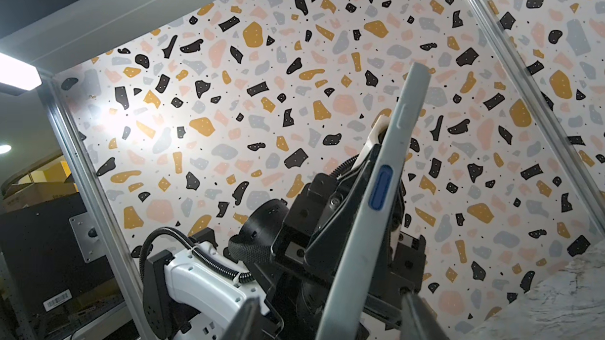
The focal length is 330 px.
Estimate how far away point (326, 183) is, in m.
0.252
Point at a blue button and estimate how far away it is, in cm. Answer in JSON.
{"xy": [383, 182], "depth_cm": 12.7}
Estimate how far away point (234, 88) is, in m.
0.841
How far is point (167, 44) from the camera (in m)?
0.849
